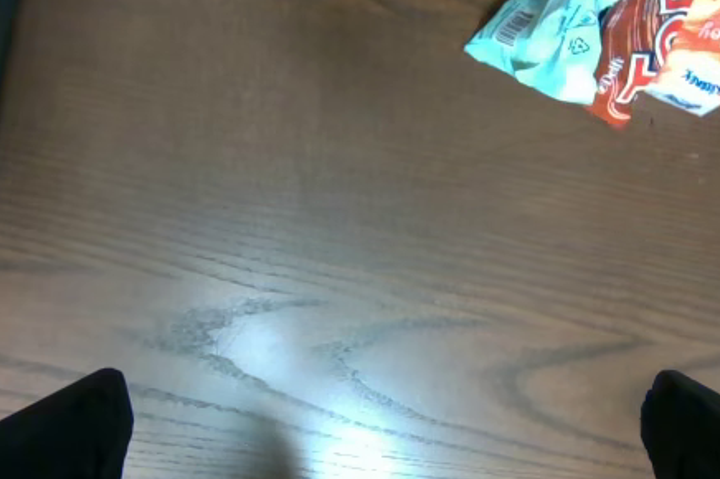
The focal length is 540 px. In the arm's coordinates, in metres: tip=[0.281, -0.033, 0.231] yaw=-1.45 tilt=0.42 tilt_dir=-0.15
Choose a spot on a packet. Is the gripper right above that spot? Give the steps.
Packet: at (696, 80)
Where the gripper would land: (337, 244)
Error right in the picture ≈ 0.209 m
Error up in the picture ≈ 0.102 m
Picture right, in the arm's axes = (cos(yaw), sin(yaw)) = (cos(-1.45), sin(-1.45)) = (0.121, -0.993)
Picture up, in the arm's axes = (-sin(yaw), cos(yaw)) = (0.993, 0.121)
Move = error right × picture right + error up × picture up = 0.209 × (0.121, -0.993) + 0.102 × (0.993, 0.121) = (0.127, -0.195) m
New position = tip + move = (0.281, -0.033) + (0.127, -0.195) = (0.408, -0.228) m
Length of the move = √(0.127² + (-0.195)²) = 0.233 m
Lined up (within 0.02 m)? 0.233 ≥ 0.02, so no
